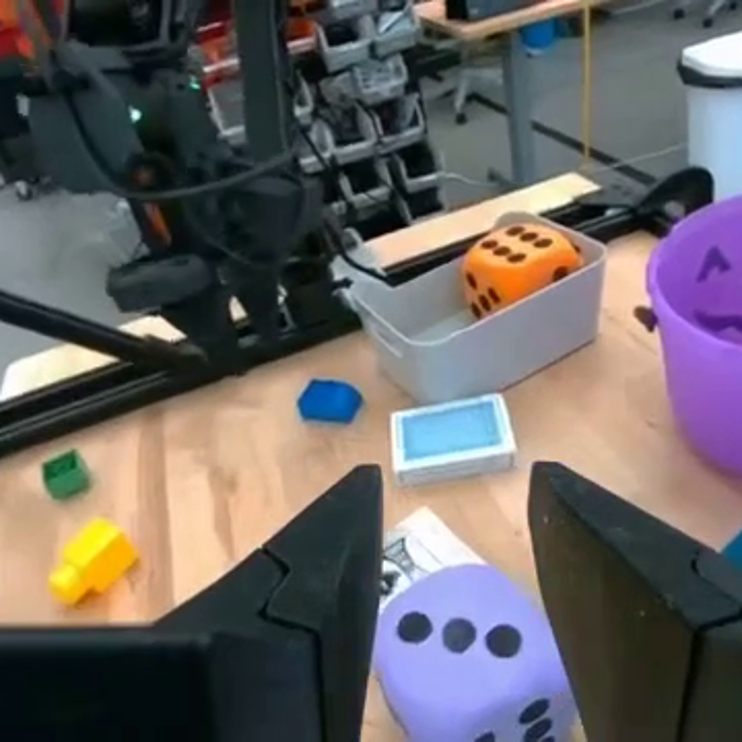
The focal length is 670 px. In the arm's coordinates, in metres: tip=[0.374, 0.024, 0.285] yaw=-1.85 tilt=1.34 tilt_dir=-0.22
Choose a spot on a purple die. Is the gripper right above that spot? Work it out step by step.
Purple die: pixel (470, 668)
Spot straight below the gripper: below the image
Gap right in the image ≈ -0.025 m
Gap up in the image ≈ 0.092 m
Image right, in the arm's axes = (cos(yaw), sin(yaw)) = (cos(-1.85), sin(-1.85)) = (-0.276, -0.961)
Image up, in the arm's axes = (-sin(yaw), cos(yaw)) = (0.961, -0.276)
Move = gap right · image right + gap up · image up = -0.025 · (-0.276, -0.961) + 0.092 · (0.961, -0.276) = (0.095, -0.001) m
Target = tip + move = (0.374, 0.024) + (0.095, -0.001) = (0.469, 0.023) m
Length of the move = √(0.095² + (-0.001)²) = 0.095 m
Lined up (within 0.02 m)? 0.095 ≥ 0.02, so no
